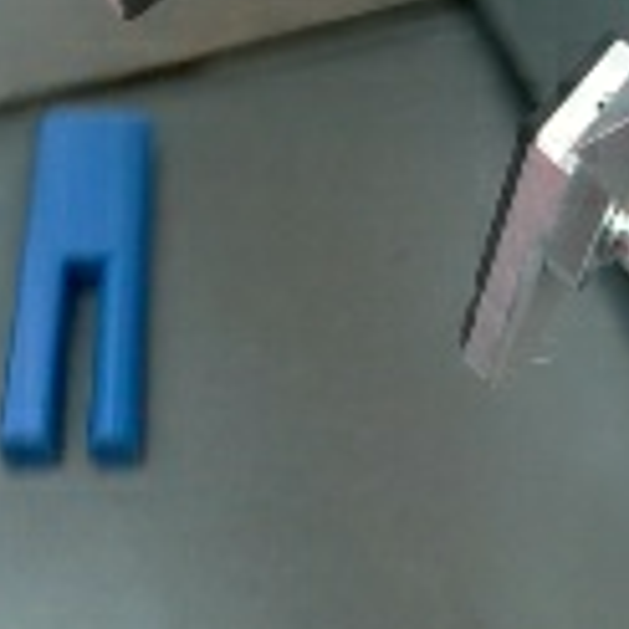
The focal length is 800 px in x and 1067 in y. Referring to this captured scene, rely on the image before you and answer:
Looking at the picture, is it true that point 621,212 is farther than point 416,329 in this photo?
No

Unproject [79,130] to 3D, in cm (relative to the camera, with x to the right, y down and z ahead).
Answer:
(-8.2, -4.8, 27.4)

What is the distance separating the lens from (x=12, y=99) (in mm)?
290

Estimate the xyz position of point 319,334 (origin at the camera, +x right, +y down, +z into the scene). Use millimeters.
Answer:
(1, 5, 263)

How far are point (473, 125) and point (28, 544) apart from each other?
19.9cm

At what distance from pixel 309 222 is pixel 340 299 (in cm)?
2.7

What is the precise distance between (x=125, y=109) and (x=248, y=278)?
7.7 cm

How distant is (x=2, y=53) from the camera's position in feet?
0.94

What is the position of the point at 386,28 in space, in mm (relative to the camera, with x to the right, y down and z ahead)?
(30, -90, 338)

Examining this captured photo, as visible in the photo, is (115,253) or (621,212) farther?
(115,253)

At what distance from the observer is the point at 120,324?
23.9 cm

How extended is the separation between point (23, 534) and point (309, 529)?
8.1 centimetres

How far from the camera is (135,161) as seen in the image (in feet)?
0.89

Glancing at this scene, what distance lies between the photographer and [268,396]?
0.821 ft

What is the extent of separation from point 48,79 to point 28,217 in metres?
0.06

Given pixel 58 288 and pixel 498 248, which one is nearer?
pixel 498 248

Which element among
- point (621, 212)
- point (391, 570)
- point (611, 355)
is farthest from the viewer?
point (611, 355)

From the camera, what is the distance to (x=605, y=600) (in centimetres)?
23.0

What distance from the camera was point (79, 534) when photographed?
0.22 m

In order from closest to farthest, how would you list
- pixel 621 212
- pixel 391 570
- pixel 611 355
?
1. pixel 621 212
2. pixel 391 570
3. pixel 611 355

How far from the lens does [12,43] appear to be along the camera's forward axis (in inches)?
11.26

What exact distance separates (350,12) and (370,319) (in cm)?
11.0

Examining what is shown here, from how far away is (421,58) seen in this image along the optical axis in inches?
13.01
